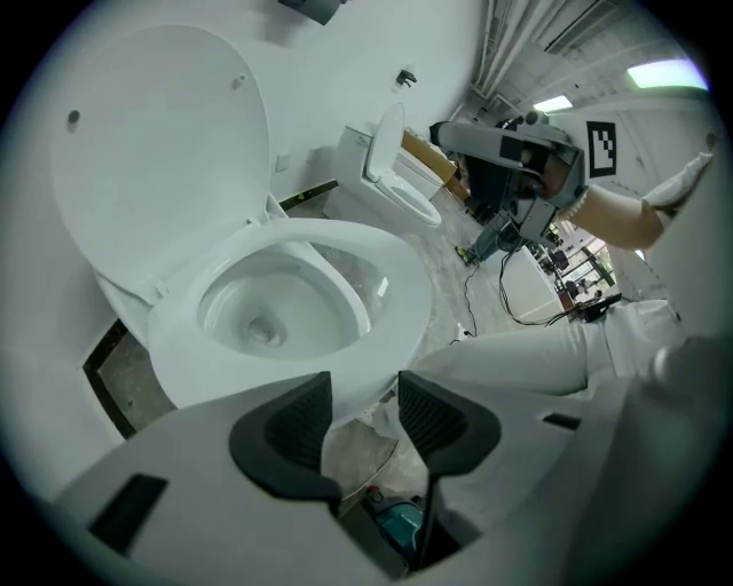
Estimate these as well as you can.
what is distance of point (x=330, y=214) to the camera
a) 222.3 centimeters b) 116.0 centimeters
b
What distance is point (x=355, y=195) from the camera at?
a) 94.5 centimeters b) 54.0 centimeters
a
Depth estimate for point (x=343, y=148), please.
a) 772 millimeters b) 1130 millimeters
a
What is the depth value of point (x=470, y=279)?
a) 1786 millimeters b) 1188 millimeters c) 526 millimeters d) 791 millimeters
a
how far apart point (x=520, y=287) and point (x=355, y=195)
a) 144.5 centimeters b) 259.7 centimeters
b
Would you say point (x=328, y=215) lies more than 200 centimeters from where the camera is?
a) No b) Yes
a
